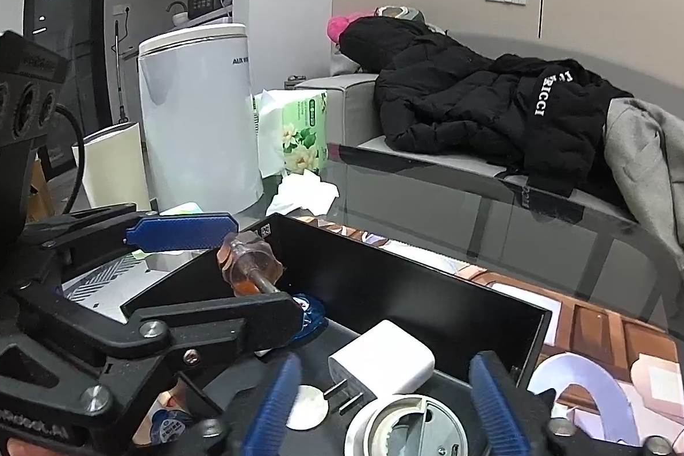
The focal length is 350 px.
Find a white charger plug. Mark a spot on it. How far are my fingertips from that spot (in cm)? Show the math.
Where the fingertips would meet: at (388, 368), depth ≈ 12.9 cm
White charger plug: at (384, 362), depth ≈ 18.3 cm
Forward = object depth - fingertip depth = 18.3 - 12.9 = 5.4 cm
Right of the fingertips ≈ -0.2 cm
Down from the fingertips ≈ 1.2 cm
Total distance = sqrt(forward^2 + right^2 + down^2) = sqrt(5.4^2 + (-0.2)^2 + 1.2^2) = 5.5 cm
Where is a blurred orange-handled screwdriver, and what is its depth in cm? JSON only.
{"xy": [249, 263], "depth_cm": 13.8}
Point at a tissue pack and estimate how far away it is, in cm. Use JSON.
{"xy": [303, 131], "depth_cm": 43.7}
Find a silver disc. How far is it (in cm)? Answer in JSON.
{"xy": [306, 408], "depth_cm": 18.2}
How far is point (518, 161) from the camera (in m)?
0.73
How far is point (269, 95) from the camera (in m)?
0.41
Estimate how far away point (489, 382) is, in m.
0.10
